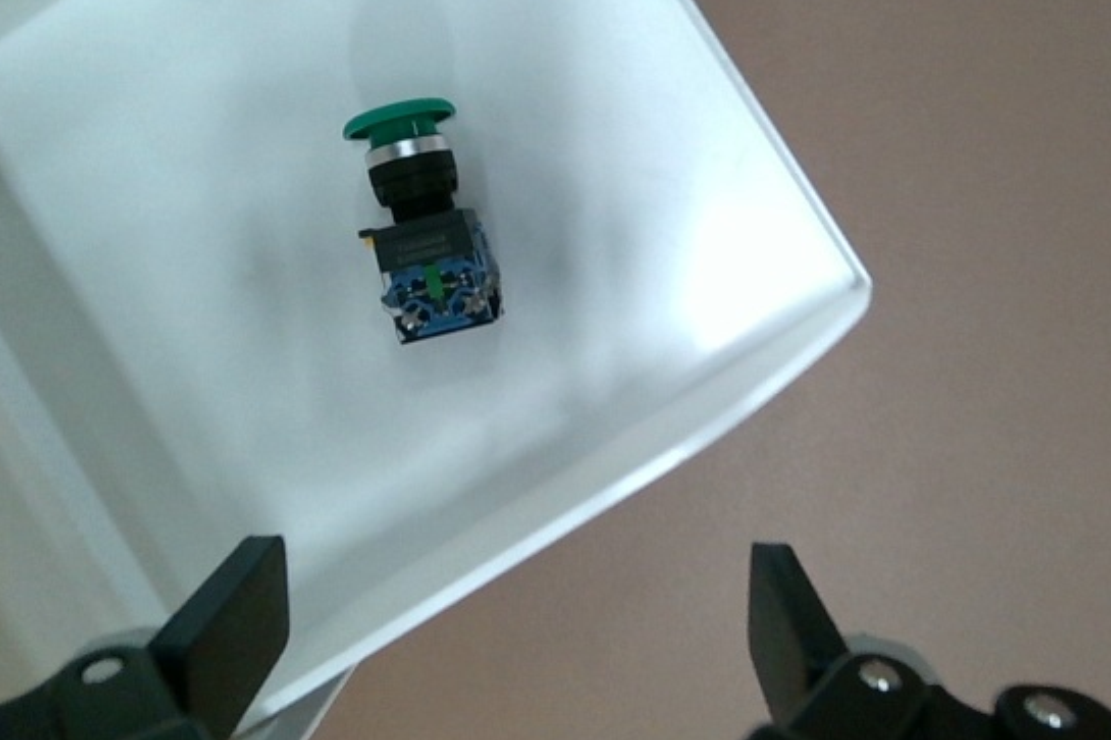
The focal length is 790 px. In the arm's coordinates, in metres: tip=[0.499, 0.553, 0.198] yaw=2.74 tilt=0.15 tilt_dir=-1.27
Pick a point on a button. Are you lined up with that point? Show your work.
Button: at (414, 221)
Spot straight below the gripper: (582, 428)
Offset right in the image: about -0.053 m
Offset up in the image: about 0.078 m
Image right, in the arm's axes = (cos(yaw), sin(yaw)) = (cos(2.74), sin(2.74)) = (-0.920, 0.391)
Image up, in the arm's axes = (-sin(yaw), cos(yaw)) = (-0.391, -0.920)
Move = offset right * image right + offset up * image up = -0.053 * (-0.920, 0.391) + 0.078 * (-0.391, -0.920) = (0.018, -0.092) m
Goal = tip + move = (0.499, 0.553) + (0.018, -0.092) = (0.517, 0.461) m
Distance to move = sqrt(0.018^2 + (-0.092)^2) = 0.094 m
Lined up (within 0.02 m)? 0.094 >= 0.02, so no
